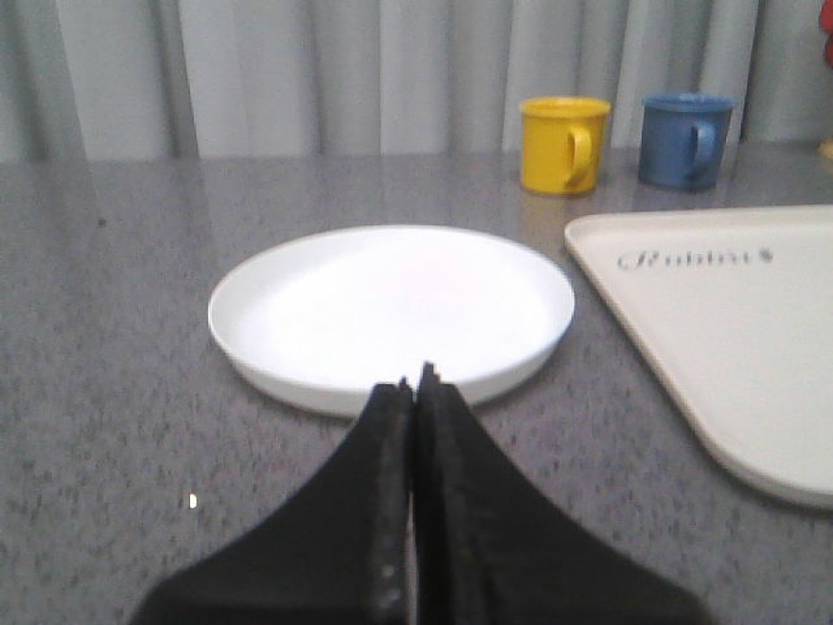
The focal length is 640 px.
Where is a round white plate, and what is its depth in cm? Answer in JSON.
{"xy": [336, 313], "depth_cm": 36.1}
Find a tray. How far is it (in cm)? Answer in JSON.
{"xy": [721, 293], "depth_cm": 36.5}
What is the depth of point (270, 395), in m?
0.286
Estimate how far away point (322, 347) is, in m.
0.325
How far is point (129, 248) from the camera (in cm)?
46.1
